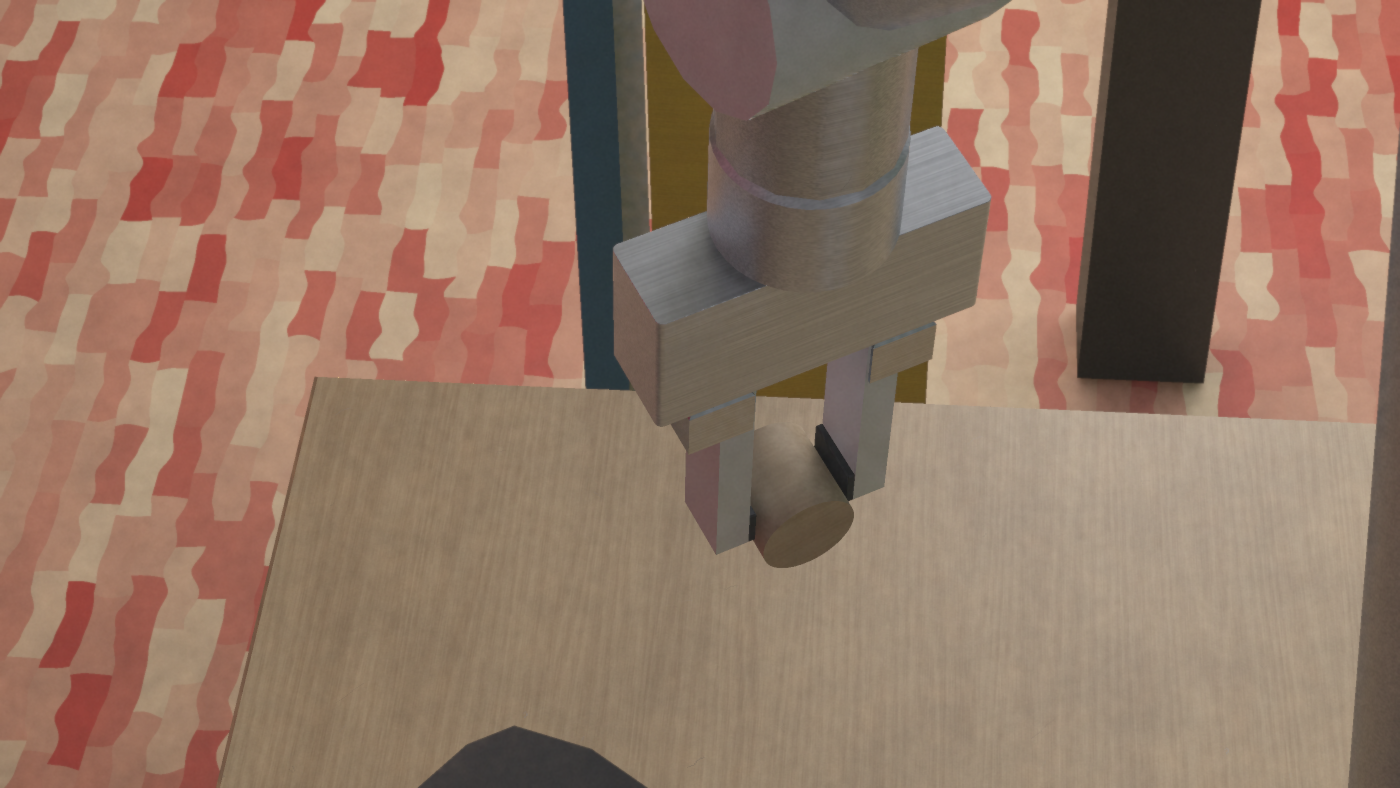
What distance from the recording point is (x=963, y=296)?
33.88 inches

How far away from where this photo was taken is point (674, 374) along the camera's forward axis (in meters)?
0.82

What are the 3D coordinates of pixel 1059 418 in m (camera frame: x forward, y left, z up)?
(1.184, -0.145, -0.010)

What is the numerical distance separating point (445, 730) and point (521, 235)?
1537 mm

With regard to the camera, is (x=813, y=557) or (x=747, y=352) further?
(x=813, y=557)

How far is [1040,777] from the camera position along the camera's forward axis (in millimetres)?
1058

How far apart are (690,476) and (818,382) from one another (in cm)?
79.2

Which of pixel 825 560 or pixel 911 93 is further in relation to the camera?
pixel 825 560

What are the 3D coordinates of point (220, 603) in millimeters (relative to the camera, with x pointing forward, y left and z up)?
(2293, 374, -163)

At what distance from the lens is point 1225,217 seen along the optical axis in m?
2.31

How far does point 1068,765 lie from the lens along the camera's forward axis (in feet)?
3.48

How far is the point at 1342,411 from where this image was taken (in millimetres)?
2422

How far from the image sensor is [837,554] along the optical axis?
1.13 meters

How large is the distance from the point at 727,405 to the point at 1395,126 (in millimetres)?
1943

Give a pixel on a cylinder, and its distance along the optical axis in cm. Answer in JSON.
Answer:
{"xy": [794, 498], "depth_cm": 91.3}

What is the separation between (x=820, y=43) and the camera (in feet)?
2.31

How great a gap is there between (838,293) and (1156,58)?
1427mm

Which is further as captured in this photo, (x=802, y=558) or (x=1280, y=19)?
(x=1280, y=19)
